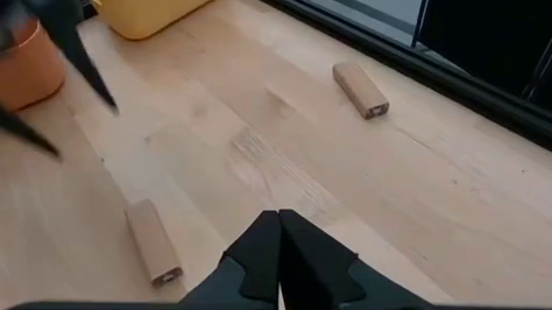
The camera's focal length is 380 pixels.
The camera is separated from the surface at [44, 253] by 12 inches.
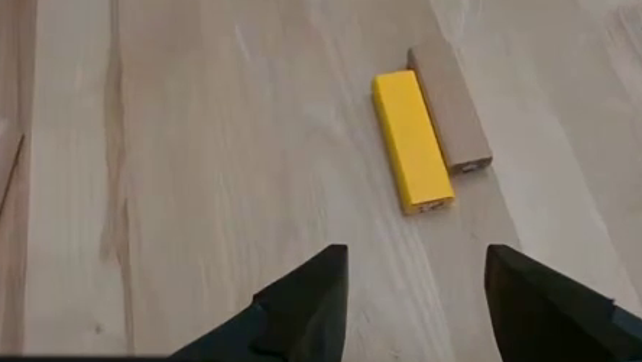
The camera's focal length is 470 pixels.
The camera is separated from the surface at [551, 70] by 10 inches.
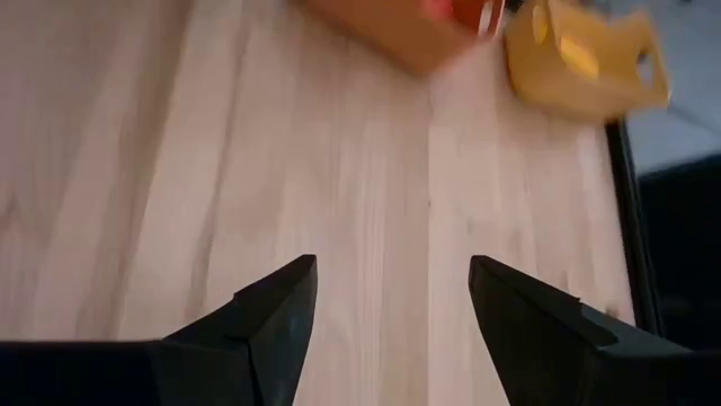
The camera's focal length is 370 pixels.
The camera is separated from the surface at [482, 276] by 4 inches.
